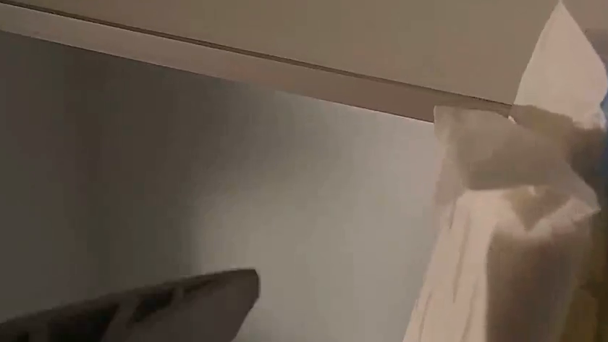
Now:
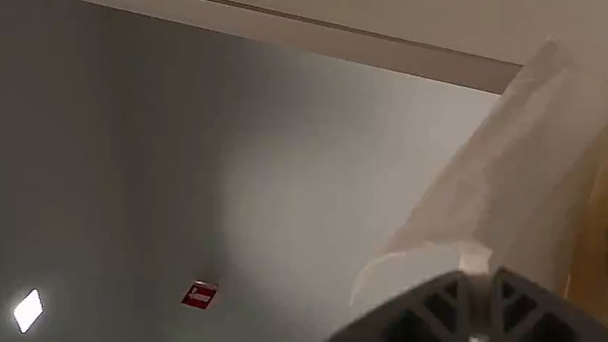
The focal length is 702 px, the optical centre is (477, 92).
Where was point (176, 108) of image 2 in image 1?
[145, 147]
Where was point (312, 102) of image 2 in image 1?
[282, 139]
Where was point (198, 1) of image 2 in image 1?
[155, 37]
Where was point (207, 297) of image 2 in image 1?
hidden
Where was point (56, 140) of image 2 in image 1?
[22, 180]
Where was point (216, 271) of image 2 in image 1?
hidden
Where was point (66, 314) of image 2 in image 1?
out of view
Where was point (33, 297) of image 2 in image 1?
out of view
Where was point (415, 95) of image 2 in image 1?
[385, 130]
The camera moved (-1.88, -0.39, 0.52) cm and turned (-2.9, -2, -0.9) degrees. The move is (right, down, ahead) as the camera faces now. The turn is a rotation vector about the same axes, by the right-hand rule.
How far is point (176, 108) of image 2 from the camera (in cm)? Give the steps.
Same point in image 1: (145, 147)
Lens distortion: too large to triangulate
Depth by eye ≈ 271.4 cm
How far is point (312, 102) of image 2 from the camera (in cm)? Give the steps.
Same point in image 1: (282, 139)
Lens distortion: small
Corrected for the turn = (282, 139) rotated by (2.9, 2, 0.9) degrees = (308, 100)
Disparity in x = 308 - 312 = -4 px, too small to triangulate
Depth by eye ≈ 264.0 cm
